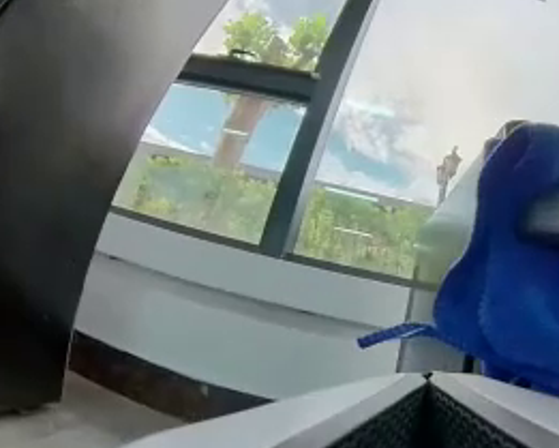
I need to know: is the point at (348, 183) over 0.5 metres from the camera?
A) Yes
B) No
A)
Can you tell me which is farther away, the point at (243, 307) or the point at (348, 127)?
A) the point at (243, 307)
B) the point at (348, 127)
B)
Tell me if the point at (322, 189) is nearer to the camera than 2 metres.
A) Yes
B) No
A)
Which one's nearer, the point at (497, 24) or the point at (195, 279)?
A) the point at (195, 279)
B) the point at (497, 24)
A)
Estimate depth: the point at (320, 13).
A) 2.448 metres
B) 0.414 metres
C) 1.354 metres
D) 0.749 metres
C)
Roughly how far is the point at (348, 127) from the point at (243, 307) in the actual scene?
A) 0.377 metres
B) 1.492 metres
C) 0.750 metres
C)
